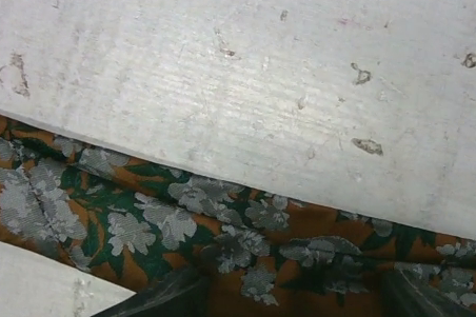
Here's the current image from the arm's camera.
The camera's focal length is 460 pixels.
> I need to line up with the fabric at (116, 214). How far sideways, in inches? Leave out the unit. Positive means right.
-2.3
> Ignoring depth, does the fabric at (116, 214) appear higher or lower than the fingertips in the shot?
higher
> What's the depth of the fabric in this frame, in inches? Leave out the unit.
6.0
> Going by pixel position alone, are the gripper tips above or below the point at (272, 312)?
above
